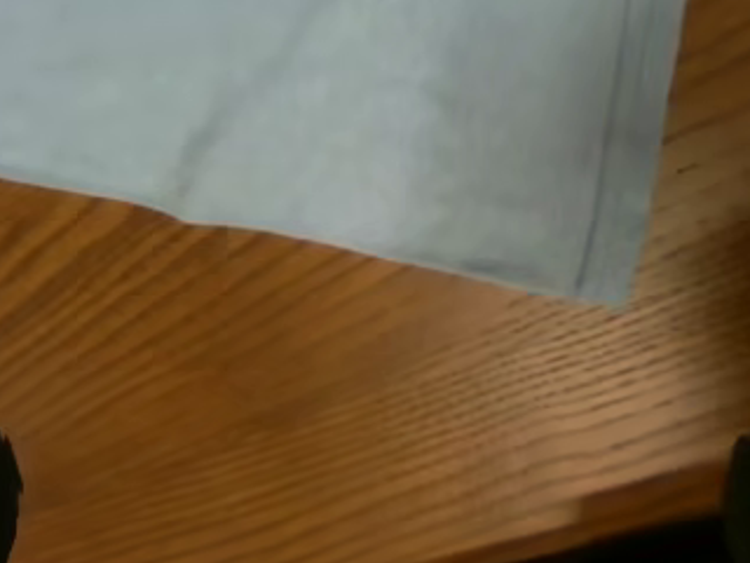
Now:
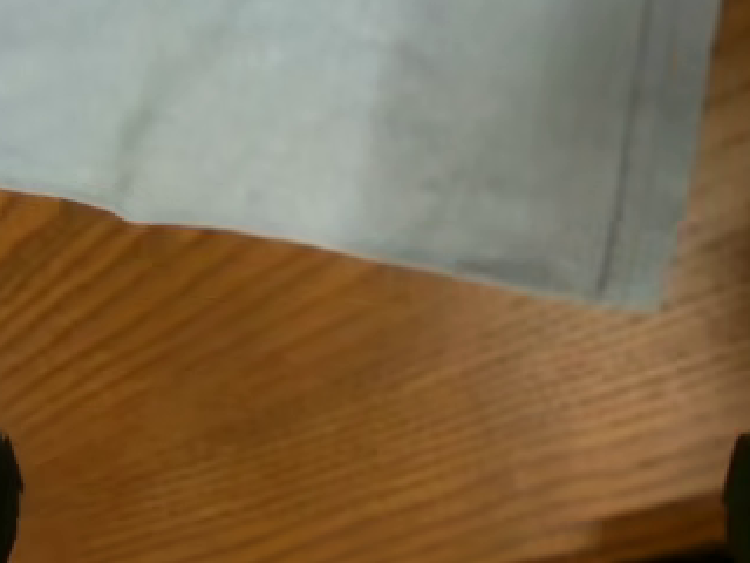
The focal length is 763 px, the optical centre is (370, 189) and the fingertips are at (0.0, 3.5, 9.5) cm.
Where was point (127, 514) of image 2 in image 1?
[159, 501]
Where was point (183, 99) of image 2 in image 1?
[241, 121]
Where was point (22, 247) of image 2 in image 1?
[88, 252]
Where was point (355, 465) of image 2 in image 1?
[368, 451]
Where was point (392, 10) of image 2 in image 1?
[419, 55]
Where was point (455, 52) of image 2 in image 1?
[468, 91]
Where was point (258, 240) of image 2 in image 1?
[297, 244]
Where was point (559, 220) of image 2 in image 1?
[547, 229]
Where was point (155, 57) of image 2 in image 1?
[219, 85]
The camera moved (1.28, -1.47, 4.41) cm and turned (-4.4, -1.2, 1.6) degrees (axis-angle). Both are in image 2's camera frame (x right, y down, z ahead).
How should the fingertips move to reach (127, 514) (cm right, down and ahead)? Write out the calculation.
Same point in image 1: (159, 501)
Lens distortion: small
With the camera's turn undone = (159, 501) rotated by (4.4, 1.2, -1.6) degrees = (189, 438)
Disparity in y = 438 - 514 = -76 px
Pixels from centre = 438 - 189 = 249 px
Depth = (focal length × move down - pixels from centre × move ahead) / disparity = (763 × (-1.47) - 249 × 4.41) / (-76) = (-1121.61 - 1098.09) / (-76) = -2219.7 / (-76) = 29.2 cm
Right of the camera ≈ -9.4 cm
Down from the camera ≈ 12.6 cm
Offset = (right, down, depth) - fingertips = (-9.4, 12.6, 29.2) - (0.0, 3.5, 9.5) = (-9.4, 9.1, 19.7) cm
Would closing now pinch that exact spot? no
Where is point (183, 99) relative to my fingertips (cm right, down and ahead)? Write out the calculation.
Same point in image 1: (241, 121)
Lens distortion: small
With the camera's turn undone = (241, 121) rotated by (4.4, 1.2, -1.6) degrees = (254, 65)
Disparity in x = 254 - 183 = 71 px
Pixels from centre = 254 - 370 = -116 px
Depth = (focal length × move right - pixels from centre × move ahead) / disparity = (763 × 1.28 - (-116) × 4.41) / 71 = (976.64 - (-511.56)) / 71 = 1488.2 / 71 = 21.0 cm
Right of the camera = (x - centre x) × depth / focal length = (183 - 370) × 21.0 / 763 = -5.1 cm
Down from the camera = (y - centre y) × depth / focal length = (99 - 189) × 21.0 / 763 = -2.5 cm
Offset = (right, down, depth) - fingertips = (-5.1, -2.5, 21.0) - (0.0, 3.5, 9.5) = (-5.1, -6.0, 11.5) cm
Would closing now pinch that exact spot? no
